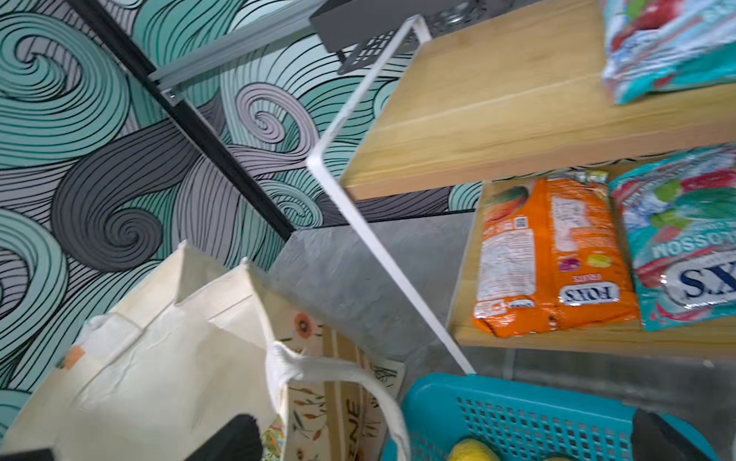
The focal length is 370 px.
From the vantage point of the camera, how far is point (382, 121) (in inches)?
10.83

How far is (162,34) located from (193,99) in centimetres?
11.9

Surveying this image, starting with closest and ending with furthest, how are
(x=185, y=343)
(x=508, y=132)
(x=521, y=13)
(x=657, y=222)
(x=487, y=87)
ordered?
(x=508, y=132) → (x=487, y=87) → (x=657, y=222) → (x=521, y=13) → (x=185, y=343)

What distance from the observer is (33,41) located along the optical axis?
2.240 feet

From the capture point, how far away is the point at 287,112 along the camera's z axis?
74.3 centimetres

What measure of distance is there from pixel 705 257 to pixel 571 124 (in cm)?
16.2

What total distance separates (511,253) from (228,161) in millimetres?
726

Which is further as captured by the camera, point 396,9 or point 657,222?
point 396,9

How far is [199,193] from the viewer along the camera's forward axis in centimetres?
86.0

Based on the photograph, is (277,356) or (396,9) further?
(396,9)

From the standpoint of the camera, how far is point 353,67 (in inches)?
16.39

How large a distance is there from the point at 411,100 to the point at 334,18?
17.0 centimetres

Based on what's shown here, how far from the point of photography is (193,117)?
836 mm

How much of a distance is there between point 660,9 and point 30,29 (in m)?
0.854

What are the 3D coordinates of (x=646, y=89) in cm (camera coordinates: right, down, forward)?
(11.7, -5.6, 13.7)

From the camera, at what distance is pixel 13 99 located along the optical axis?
2.172 feet

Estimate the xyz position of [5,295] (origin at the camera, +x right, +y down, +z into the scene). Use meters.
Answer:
(-0.498, 0.083, 0.645)

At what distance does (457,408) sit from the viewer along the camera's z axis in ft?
1.232

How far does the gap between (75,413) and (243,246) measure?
55.0 centimetres

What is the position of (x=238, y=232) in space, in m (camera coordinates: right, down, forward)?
(-0.280, 0.002, 0.922)

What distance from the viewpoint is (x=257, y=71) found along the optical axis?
2.297 ft

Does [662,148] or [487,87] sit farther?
[487,87]

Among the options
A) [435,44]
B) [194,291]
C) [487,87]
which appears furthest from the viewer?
[194,291]
